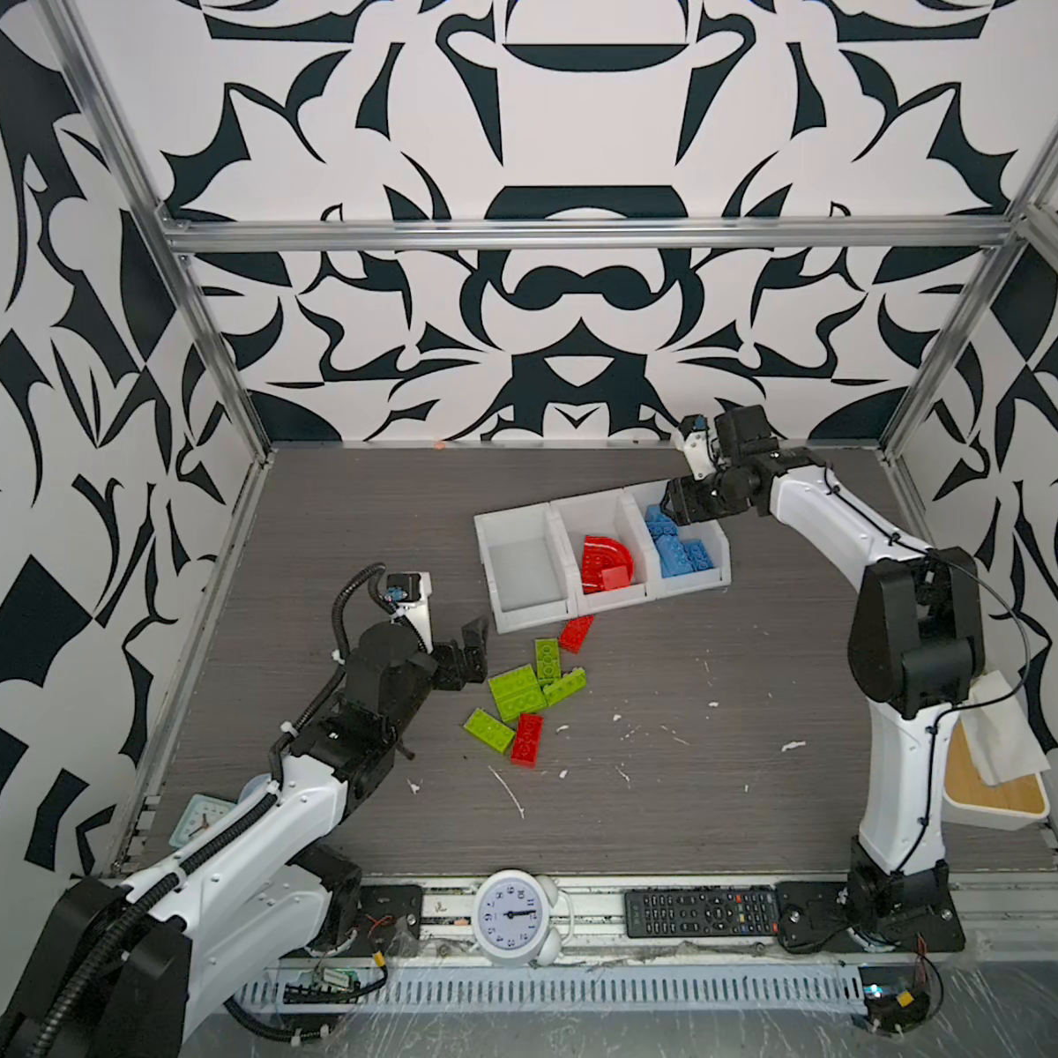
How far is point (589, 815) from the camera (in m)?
0.83
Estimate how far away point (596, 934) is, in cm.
75.0
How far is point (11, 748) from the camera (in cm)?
71.2
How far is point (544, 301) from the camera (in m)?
1.06
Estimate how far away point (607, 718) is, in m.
0.91
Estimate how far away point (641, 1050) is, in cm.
68.4
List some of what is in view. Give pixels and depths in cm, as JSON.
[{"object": "green slanted lego brick", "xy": [572, 684], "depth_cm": 92.9}, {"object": "long red lego brick", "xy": [573, 637], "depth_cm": 97.8}, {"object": "red D-shaped lego piece", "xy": [605, 563], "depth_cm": 103.8}, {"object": "green long lego brick", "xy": [547, 650], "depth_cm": 94.8}, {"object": "white analog clock", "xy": [510, 919], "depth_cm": 73.0}, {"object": "red lego brick", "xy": [528, 731], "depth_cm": 88.2}]
